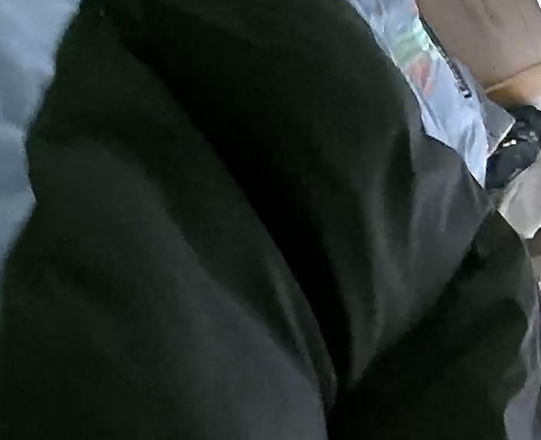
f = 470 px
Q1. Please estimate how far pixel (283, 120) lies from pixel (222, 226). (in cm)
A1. 2.2 cm.

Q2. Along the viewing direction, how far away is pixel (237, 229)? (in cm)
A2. 7.9 cm.

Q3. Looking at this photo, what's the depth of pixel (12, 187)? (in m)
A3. 0.168 m.

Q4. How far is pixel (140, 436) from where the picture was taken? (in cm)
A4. 6.1 cm.

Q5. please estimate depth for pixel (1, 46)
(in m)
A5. 0.187 m.

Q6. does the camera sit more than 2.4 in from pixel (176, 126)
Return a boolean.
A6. True

